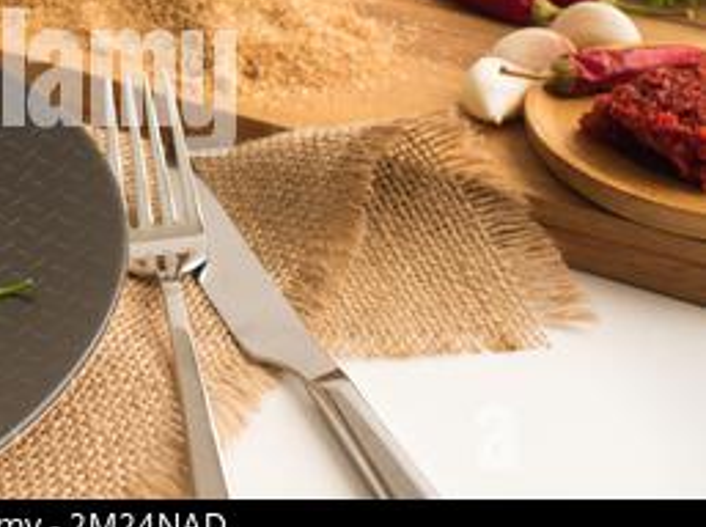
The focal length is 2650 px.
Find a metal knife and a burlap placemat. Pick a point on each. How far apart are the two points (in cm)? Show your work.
Metal knife: pixel (300, 355), depth ≈ 73.7 cm
Burlap placemat: pixel (344, 275), depth ≈ 77.8 cm
Offset across the image ≈ 2.5 cm
Depth offset = 77.8 − 73.7 = 4.1 cm
Straight-line distance = √(offset across the image² + depth offset²) = √(2.5² + 4.1²) = 4.8 cm
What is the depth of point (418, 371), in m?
0.750
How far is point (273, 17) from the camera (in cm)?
90.2
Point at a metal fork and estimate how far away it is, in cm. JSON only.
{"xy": [166, 256], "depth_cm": 76.4}
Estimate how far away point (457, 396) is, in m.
0.741
